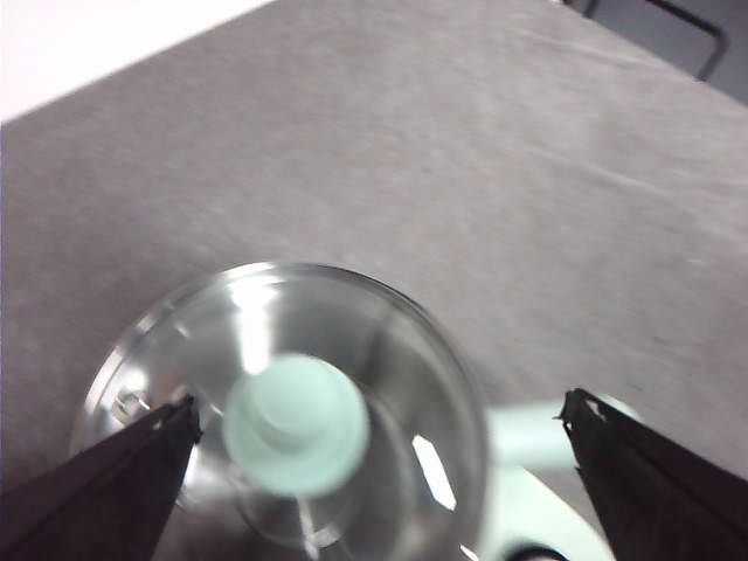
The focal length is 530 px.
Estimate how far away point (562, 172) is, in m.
0.524
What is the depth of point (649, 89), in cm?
62.0
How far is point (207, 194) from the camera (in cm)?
45.1
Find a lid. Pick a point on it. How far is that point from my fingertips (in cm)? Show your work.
Where the fingertips would meet: pixel (387, 408), depth ≈ 12.3 cm
Lid: pixel (341, 449), depth ≈ 18.7 cm
Ahead = object depth − fingertip depth = 18.7 − 12.3 = 6.4 cm
Right of the fingertips ≈ -1.5 cm
Down from the fingertips ≈ 3.0 cm
Straight-line distance = √(ahead² + right² + down²) = √(6.4² + (-1.5)² + 3.0²) = 7.2 cm
